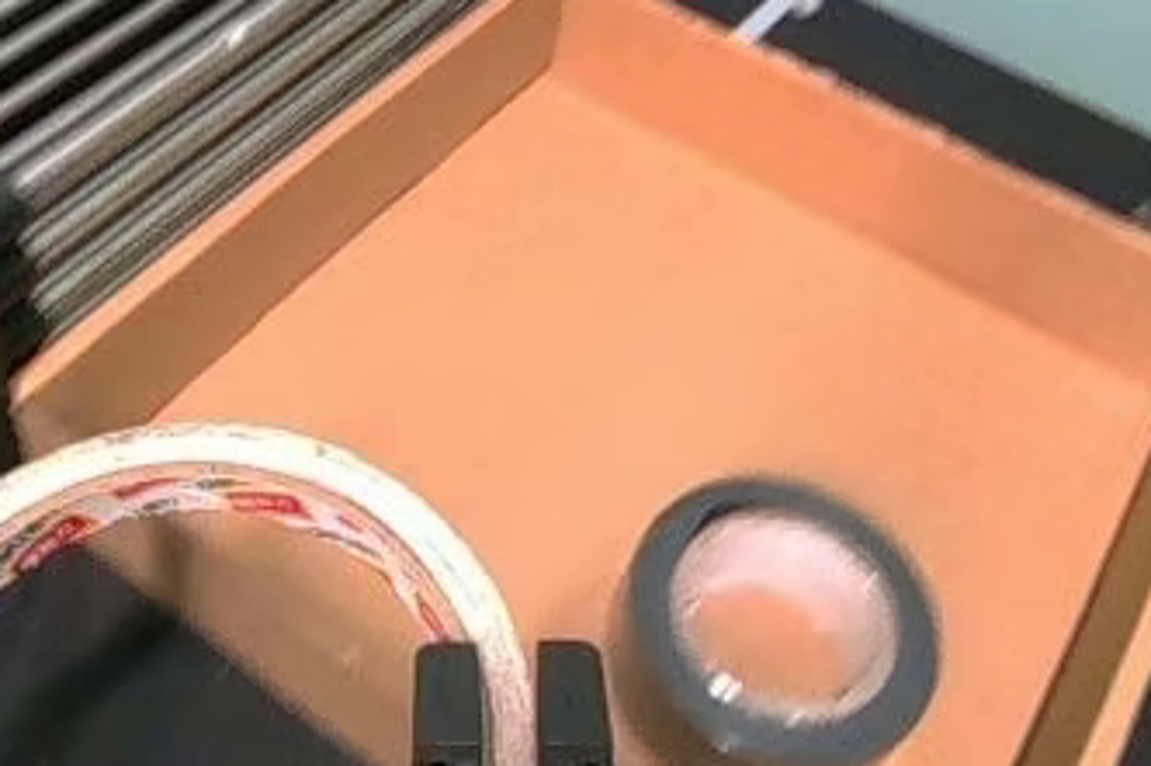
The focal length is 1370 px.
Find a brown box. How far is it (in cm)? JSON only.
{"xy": [608, 261], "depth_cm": 35.4}
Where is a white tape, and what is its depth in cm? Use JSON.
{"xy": [279, 476], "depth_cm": 19.6}
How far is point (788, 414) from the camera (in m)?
0.324
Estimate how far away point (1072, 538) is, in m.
0.308
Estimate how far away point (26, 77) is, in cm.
37.8
